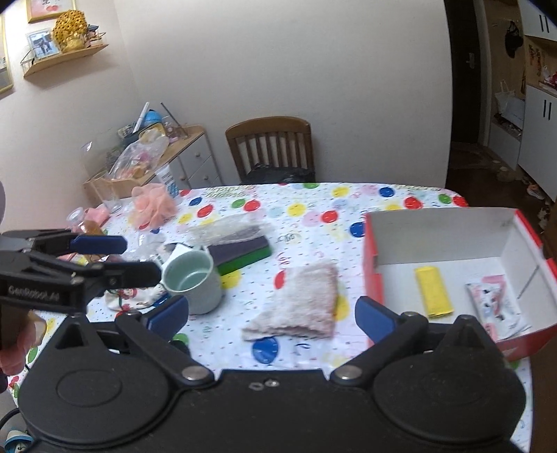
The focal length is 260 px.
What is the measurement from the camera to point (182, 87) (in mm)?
1155

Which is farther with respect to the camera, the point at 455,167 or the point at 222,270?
the point at 455,167

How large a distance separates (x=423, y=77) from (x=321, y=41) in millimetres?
505

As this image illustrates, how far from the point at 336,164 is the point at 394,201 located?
2.719 ft

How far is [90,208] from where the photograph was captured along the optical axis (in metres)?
0.811

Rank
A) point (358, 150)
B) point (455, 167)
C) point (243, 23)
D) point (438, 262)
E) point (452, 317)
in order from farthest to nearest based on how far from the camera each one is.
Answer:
point (455, 167) → point (358, 150) → point (243, 23) → point (438, 262) → point (452, 317)

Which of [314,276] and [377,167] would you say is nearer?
[314,276]

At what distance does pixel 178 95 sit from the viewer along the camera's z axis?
1.188 meters

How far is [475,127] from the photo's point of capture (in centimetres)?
211.8

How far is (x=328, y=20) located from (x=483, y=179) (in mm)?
1983

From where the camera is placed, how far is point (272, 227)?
0.536 metres

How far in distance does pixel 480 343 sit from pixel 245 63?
4.322 ft

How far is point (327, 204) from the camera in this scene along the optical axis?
22.59 inches

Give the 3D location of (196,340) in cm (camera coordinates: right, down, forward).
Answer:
(-12.0, 16.1, 37.0)

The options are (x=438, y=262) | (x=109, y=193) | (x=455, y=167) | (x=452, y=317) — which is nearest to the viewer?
(x=452, y=317)

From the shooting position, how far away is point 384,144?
1167 millimetres

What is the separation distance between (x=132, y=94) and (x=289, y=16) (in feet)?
3.062

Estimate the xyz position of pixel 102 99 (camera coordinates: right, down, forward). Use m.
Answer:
(-0.854, -0.690, 0.949)

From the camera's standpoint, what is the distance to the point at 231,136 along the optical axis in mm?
1263

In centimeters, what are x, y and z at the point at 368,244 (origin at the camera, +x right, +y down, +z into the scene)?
(12.4, 0.9, 32.3)

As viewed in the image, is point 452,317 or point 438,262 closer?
point 452,317

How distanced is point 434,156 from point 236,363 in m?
1.341

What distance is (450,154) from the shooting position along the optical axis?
2126mm
